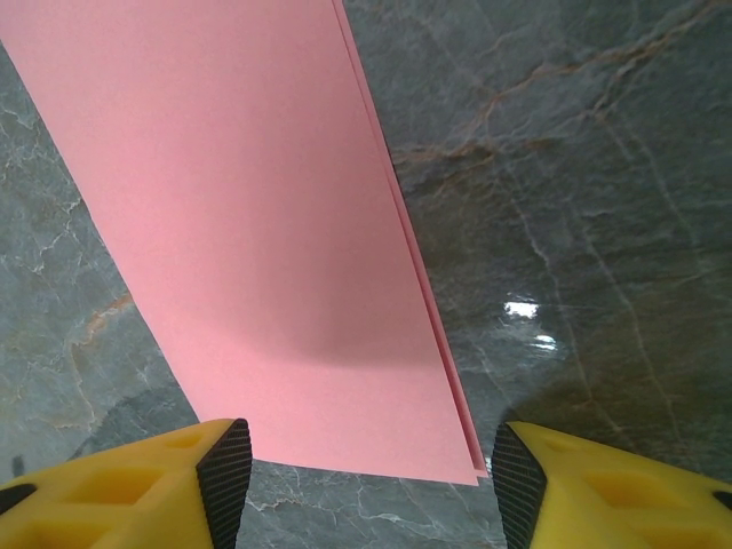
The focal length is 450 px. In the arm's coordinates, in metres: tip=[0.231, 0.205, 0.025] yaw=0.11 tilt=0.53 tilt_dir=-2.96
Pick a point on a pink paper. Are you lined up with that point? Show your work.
Pink paper: pixel (212, 125)
Going straight down, the gripper lands at: (397, 404)
Gap right in the image ≈ -0.045 m
Gap up in the image ≈ 0.058 m
Image right, in the arm's axes = (cos(yaw), sin(yaw)) = (cos(0.11), sin(0.11)) = (0.994, 0.110)
Image up, in the arm's axes = (-sin(yaw), cos(yaw)) = (-0.110, 0.994)
Move = gap right · image right + gap up · image up = -0.045 · (0.994, 0.110) + 0.058 · (-0.110, 0.994) = (-0.051, 0.053) m
New position = tip + move = (0.231, 0.205) + (-0.051, 0.053) = (0.180, 0.258) m
Distance to move = √((-0.051)² + 0.053²) = 0.074 m
Lined up (within 0.02 m)? 0.074 ≥ 0.02, so no
